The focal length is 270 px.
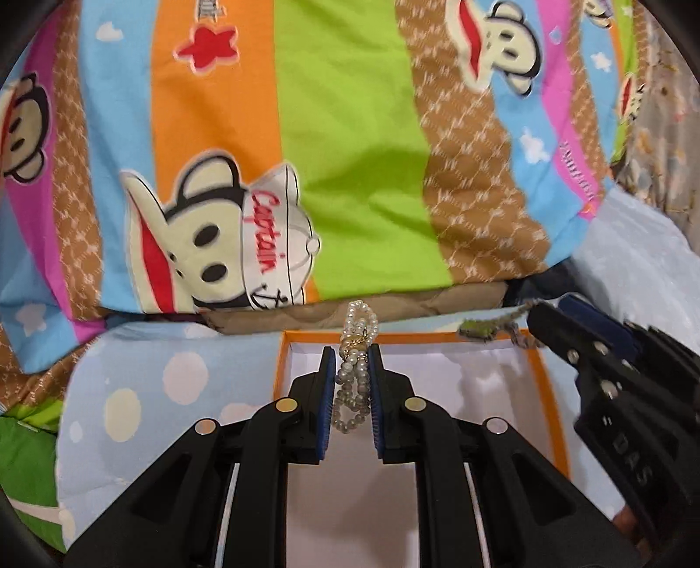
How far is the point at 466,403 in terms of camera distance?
183 millimetres

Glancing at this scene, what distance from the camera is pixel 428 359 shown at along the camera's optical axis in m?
0.208

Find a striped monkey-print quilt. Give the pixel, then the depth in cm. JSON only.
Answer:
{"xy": [350, 153], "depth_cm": 24.2}

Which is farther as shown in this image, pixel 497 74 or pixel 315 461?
pixel 497 74

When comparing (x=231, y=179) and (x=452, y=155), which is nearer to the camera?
(x=231, y=179)

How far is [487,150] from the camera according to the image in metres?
0.270

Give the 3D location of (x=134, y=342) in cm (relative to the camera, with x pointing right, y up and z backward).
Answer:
(-22.2, -6.0, -20.6)

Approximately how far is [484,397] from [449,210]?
202 mm

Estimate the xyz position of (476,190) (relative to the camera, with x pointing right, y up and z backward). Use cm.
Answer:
(15.3, 11.3, -28.7)

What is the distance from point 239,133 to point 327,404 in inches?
9.77

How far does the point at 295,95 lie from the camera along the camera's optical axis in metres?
0.217

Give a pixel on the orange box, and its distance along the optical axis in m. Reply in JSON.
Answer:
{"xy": [552, 420], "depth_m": 0.147}

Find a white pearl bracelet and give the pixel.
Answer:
(354, 376)

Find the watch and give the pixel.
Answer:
[481, 329]

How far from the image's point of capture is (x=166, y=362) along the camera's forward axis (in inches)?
7.68

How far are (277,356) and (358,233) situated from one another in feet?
0.503

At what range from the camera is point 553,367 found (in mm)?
201

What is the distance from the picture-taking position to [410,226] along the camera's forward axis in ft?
0.966

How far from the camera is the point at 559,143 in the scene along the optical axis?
0.316 m

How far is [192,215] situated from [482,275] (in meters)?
0.328

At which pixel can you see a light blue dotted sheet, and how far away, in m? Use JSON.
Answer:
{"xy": [144, 385], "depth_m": 0.177}

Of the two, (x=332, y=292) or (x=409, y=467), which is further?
(x=332, y=292)
